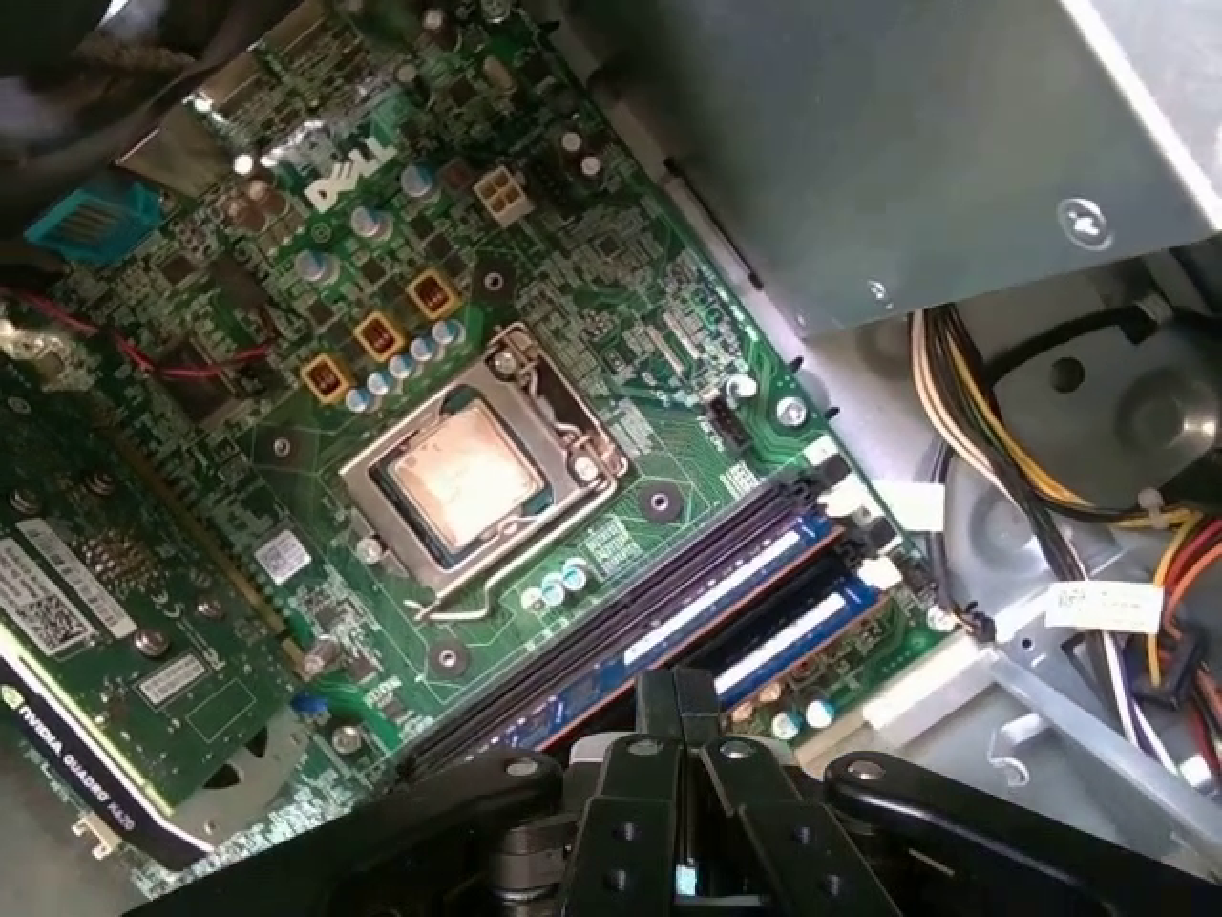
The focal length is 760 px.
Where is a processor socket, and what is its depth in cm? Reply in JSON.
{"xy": [503, 459], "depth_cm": 20.3}
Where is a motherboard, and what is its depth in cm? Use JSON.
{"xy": [451, 421], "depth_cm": 20.2}
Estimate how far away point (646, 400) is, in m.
0.206
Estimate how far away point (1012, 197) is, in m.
0.084
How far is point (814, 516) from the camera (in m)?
0.193
